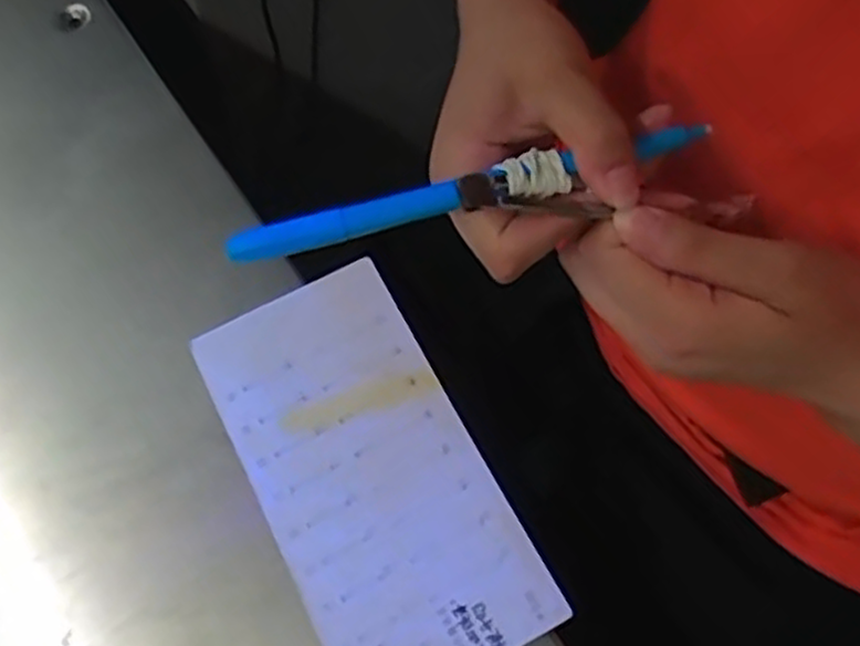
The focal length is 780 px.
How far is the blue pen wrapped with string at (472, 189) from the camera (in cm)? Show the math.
Edges: (226, 244), (699, 139)
Actual size ≈ 16.0 cm
Size in the image = sqrt((699 - 226)^2 + (244 - 139)^2) = 485 px
Distance = focal length * actual size / size in the image = 780 * 16.0 / 485 = 25.7 cm
